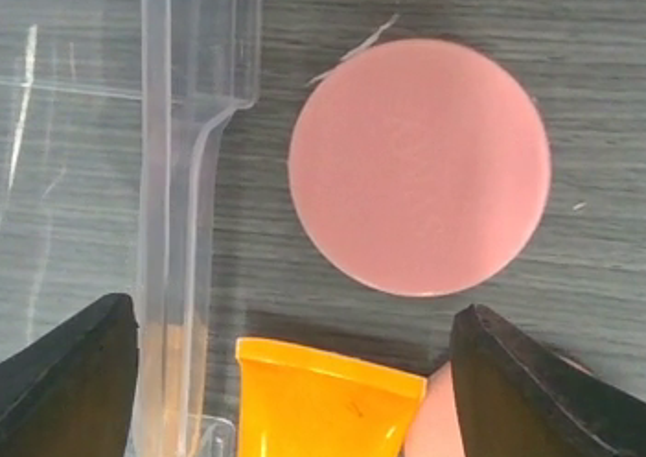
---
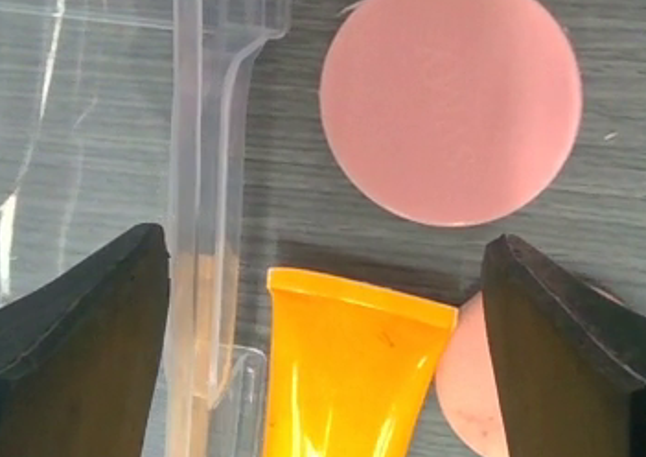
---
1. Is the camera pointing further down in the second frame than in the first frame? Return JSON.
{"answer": "yes"}
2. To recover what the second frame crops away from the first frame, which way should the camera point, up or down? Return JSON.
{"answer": "up"}
